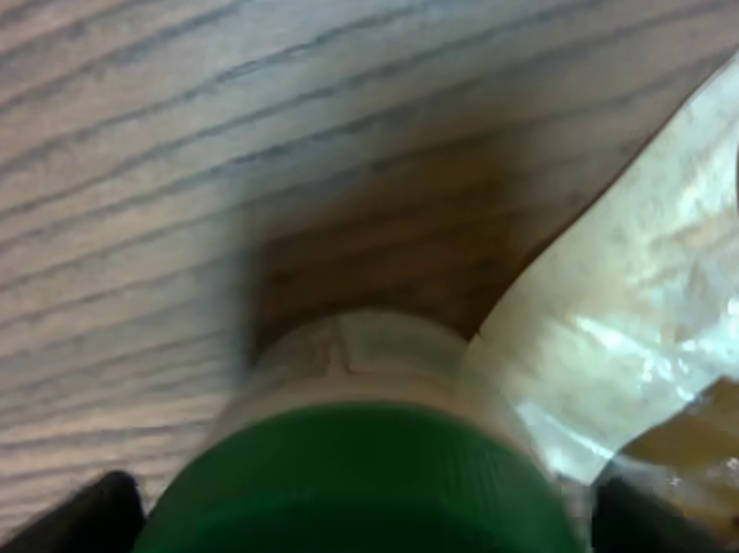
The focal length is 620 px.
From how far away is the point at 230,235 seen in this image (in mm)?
140

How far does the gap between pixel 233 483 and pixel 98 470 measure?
0.355 feet

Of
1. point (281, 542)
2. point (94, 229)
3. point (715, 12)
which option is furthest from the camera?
point (94, 229)

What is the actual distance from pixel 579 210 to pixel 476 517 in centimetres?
8.3

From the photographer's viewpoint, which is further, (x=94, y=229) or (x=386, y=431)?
(x=94, y=229)

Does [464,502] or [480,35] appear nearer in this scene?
[464,502]

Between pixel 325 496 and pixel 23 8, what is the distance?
0.120 m

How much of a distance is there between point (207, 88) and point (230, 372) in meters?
0.066

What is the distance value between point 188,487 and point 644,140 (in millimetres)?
110

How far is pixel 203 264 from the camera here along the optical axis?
14.2cm

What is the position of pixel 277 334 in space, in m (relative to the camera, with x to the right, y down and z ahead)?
(-0.022, 0.014, 0.146)

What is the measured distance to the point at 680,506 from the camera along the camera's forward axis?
0.144m

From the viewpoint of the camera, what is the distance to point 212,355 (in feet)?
0.489

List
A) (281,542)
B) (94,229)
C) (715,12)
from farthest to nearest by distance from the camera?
1. (94,229)
2. (715,12)
3. (281,542)

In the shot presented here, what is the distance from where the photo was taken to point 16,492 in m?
0.165

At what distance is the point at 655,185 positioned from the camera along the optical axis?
0.410ft

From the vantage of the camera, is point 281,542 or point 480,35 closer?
point 281,542

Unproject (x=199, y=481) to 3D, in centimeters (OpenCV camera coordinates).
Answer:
(-2.1, 2.5, 7.6)

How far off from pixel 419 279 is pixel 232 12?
6.9cm

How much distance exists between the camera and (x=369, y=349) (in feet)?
0.373

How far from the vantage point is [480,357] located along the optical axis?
141mm

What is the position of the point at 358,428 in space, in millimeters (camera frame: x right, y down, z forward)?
(-1, 19, 79)

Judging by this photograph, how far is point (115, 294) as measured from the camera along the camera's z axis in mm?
146
